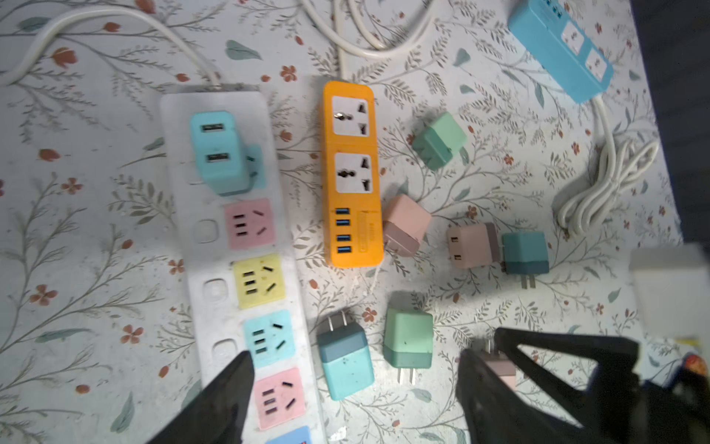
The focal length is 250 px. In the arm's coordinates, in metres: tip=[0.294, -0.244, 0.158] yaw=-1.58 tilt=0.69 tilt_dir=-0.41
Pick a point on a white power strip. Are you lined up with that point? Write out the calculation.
White power strip: pixel (220, 318)
Where the gripper would land, going straight down: (307, 304)
Error right in the image ~ -0.066 m
Error up in the image ~ -0.003 m
Image right, in the arm's axes = (cos(yaw), sin(yaw)) = (cos(-1.58), sin(-1.58)) = (-0.009, -1.000)
Image up, in the arm's axes = (-sin(yaw), cos(yaw)) = (1.000, -0.009)
Move = error right * image right + error up * image up = -0.066 * (-0.009, -1.000) + (-0.003) * (1.000, -0.009) = (-0.002, 0.066) m
New position = tip + move = (0.294, -0.244) + (-0.002, 0.066) = (0.292, -0.178) m
Distance to move = sqrt((-0.002)**2 + 0.066**2) = 0.066 m
Lined up (within 0.02 m)? 0.066 >= 0.02, so no
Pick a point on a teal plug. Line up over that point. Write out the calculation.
Teal plug: pixel (344, 349)
Where the gripper would land, going straight down: (307, 304)
Error right in the image ~ 0.028 m
Error up in the image ~ -0.032 m
Image right, in the arm's axes = (cos(yaw), sin(yaw)) = (cos(-1.58), sin(-1.58)) = (-0.009, -1.000)
Image up, in the arm's axes = (-sin(yaw), cos(yaw)) = (1.000, -0.009)
Move = error right * image right + error up * image up = 0.028 * (-0.009, -1.000) + (-0.032) * (1.000, -0.009) = (-0.032, -0.028) m
New position = tip + move = (0.294, -0.244) + (-0.032, -0.028) = (0.262, -0.272) m
Distance to move = sqrt((-0.032)**2 + (-0.028)**2) = 0.043 m
Lined up before the move (within 0.02 m)? 0.043 >= 0.02, so no
